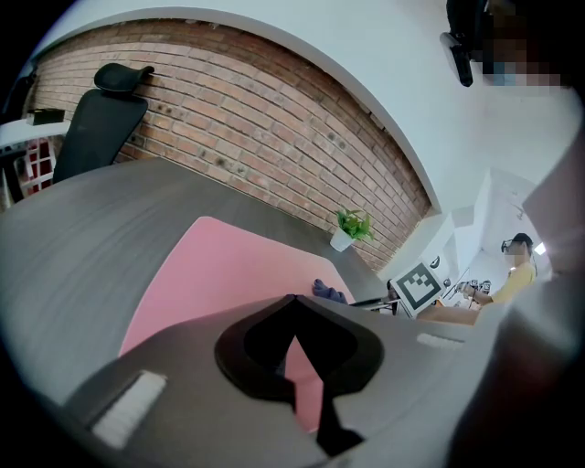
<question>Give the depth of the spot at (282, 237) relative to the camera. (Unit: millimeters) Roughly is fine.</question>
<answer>462 mm</answer>
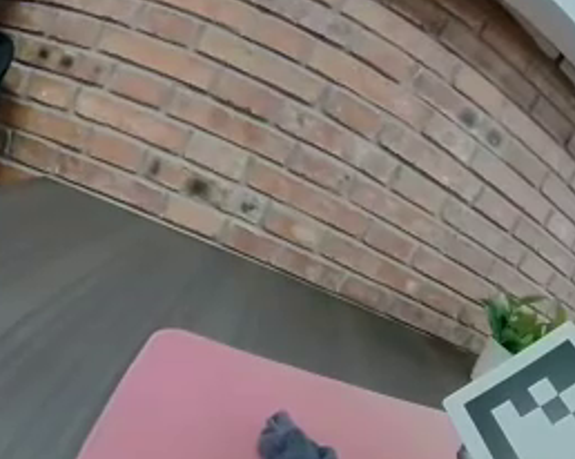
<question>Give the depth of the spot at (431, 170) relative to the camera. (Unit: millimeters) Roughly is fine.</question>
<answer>634 mm</answer>
